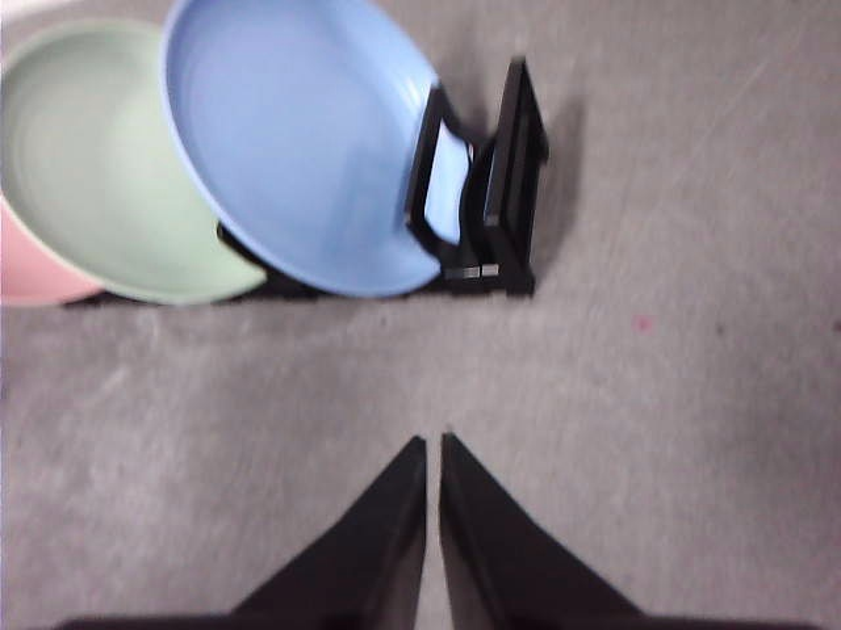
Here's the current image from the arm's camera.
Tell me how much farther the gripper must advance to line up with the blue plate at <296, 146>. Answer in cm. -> 24.9 centimetres
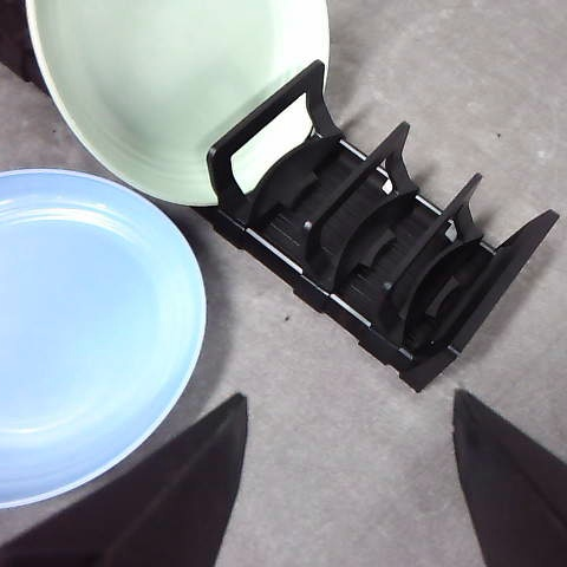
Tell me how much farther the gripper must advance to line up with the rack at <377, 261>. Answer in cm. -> 24.4 centimetres
